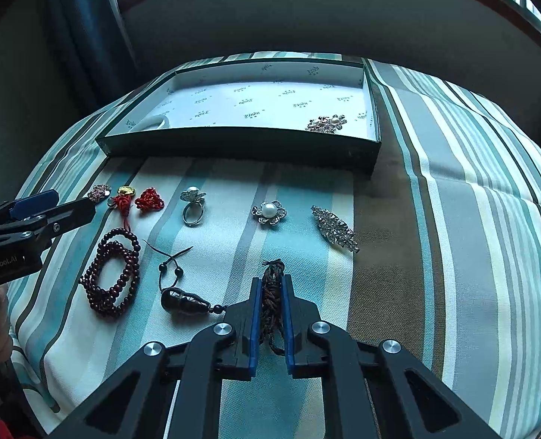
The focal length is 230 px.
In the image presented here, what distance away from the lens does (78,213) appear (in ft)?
0.372

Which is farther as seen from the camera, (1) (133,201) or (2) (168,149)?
(2) (168,149)

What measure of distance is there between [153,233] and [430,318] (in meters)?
0.204

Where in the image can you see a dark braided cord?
(272,276)

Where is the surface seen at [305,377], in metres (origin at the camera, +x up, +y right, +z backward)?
(-0.051, 0.011, -0.061)

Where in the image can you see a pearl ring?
(193, 205)

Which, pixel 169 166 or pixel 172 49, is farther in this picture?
pixel 172 49

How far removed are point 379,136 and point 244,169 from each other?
0.374 ft

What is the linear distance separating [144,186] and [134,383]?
0.194 m

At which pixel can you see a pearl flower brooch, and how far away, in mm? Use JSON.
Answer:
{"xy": [269, 212], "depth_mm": 156}

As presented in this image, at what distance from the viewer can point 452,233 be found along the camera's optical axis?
133 millimetres

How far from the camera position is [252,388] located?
9.8 cm

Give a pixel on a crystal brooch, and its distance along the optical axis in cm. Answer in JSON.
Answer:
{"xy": [334, 229], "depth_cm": 14.2}

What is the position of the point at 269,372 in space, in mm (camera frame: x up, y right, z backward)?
(-82, 0, -102)

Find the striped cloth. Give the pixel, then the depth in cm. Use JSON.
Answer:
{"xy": [455, 201], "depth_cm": 14.8}

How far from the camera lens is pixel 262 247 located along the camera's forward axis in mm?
147

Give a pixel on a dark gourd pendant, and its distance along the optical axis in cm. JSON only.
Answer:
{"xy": [185, 304], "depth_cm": 11.7}

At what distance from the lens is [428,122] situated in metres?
0.220

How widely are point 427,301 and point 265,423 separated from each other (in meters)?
0.118

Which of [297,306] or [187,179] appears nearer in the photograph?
[297,306]

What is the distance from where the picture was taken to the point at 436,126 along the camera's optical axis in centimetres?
21.3

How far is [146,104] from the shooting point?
11.68 inches

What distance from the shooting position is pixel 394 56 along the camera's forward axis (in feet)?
1.630
